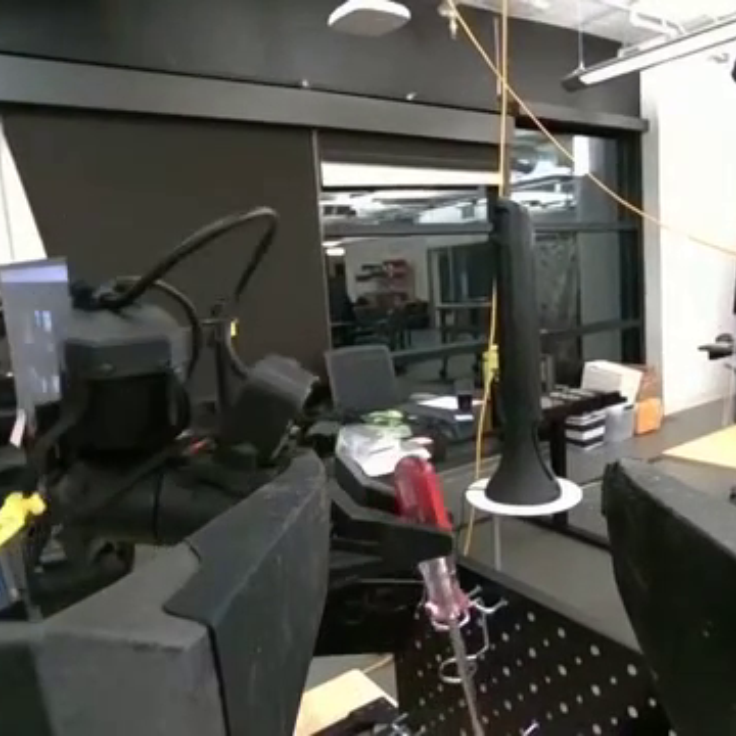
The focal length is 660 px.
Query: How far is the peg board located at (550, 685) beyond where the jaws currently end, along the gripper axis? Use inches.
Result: 8.6 inches.
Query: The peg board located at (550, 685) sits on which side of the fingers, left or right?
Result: Right.
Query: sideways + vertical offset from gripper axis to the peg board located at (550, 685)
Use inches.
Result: Right by 3.1 inches; down by 10.7 inches.
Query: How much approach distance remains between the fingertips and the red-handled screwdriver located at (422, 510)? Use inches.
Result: 8.9 inches.
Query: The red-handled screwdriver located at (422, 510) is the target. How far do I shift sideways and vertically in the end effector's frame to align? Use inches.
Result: Left by 0.1 inches; down by 5.9 inches.
